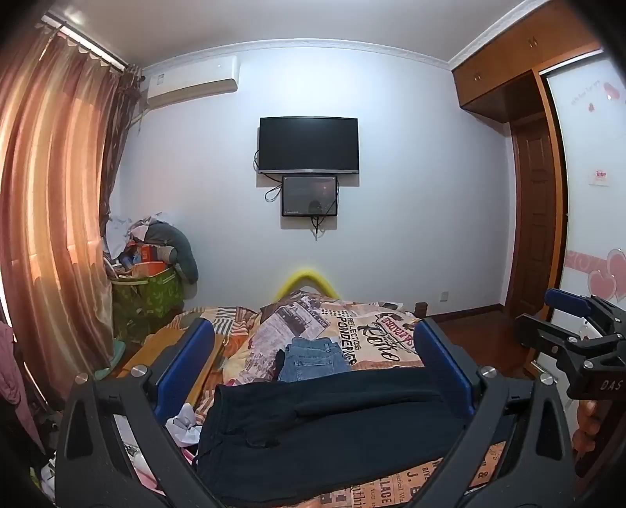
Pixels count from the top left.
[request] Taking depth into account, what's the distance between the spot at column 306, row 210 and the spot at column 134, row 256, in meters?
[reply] approx 1.331 meters
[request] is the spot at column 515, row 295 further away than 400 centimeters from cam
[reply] No
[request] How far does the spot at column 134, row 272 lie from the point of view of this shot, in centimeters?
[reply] Roughly 129.6 centimeters from the viewpoint.
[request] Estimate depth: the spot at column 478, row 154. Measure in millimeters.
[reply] It's 1739 millimeters away.
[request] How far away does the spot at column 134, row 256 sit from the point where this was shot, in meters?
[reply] Somewhere near 1.393 meters.
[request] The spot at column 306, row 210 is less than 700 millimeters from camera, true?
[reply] No
